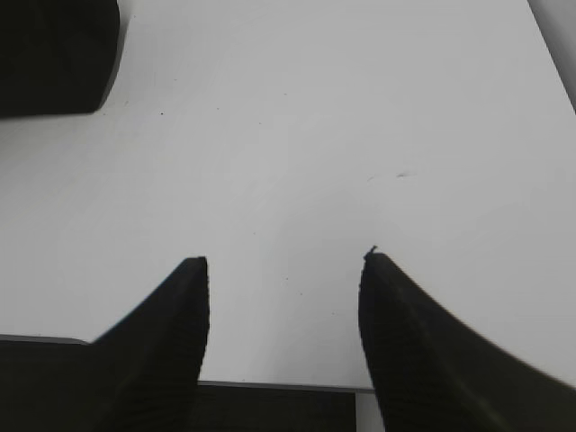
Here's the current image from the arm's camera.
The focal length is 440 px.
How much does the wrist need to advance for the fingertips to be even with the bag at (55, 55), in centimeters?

30.2

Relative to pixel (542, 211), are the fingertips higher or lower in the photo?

lower

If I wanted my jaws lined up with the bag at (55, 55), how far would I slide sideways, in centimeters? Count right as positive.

-19.1

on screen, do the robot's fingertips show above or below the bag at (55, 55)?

below

